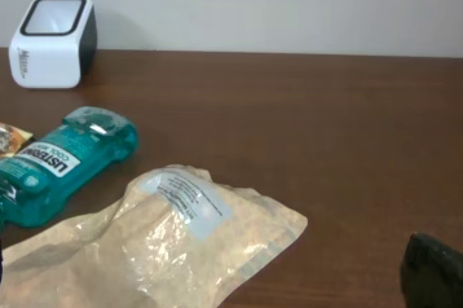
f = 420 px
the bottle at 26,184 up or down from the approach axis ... Down.
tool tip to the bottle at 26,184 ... 264 millimetres.
